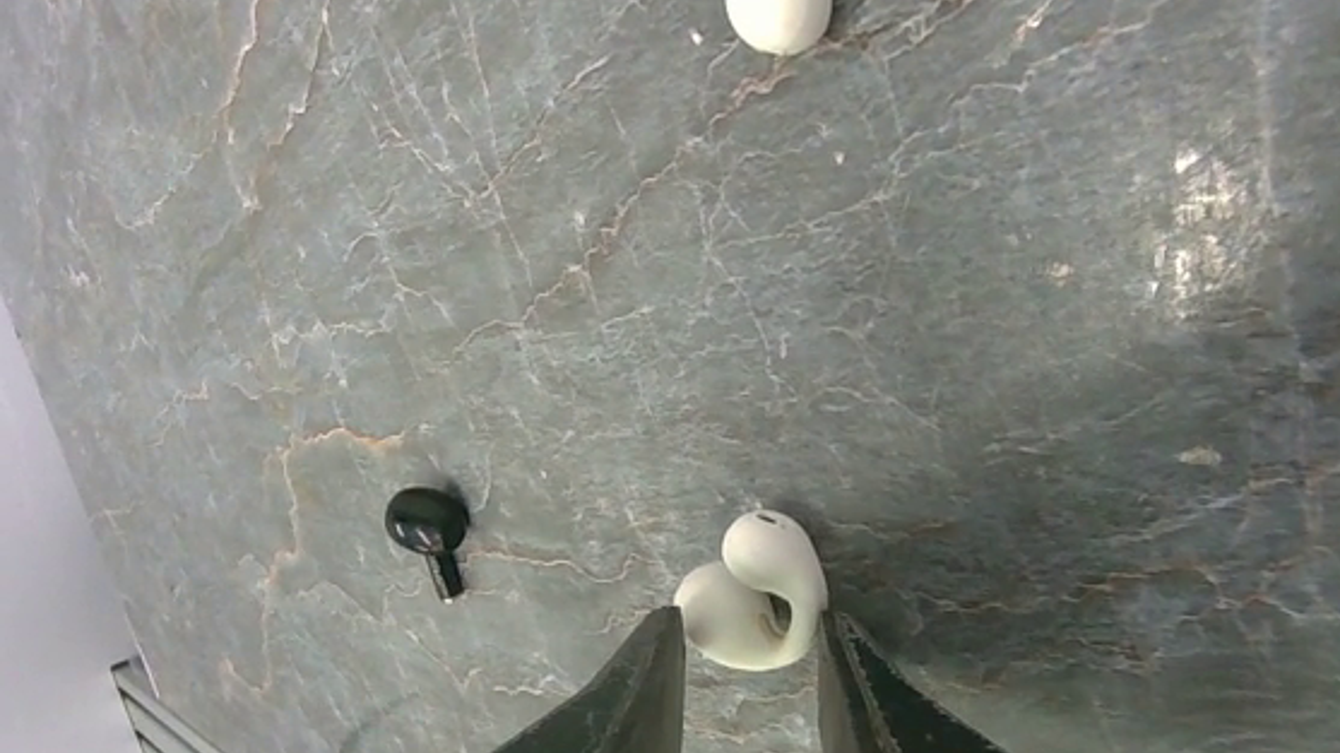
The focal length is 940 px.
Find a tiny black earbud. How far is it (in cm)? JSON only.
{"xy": [424, 520], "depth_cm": 21.4}
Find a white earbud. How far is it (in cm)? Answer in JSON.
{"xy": [766, 552], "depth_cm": 14.7}
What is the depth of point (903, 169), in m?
0.118
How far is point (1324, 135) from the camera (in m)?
0.089
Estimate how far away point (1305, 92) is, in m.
0.088
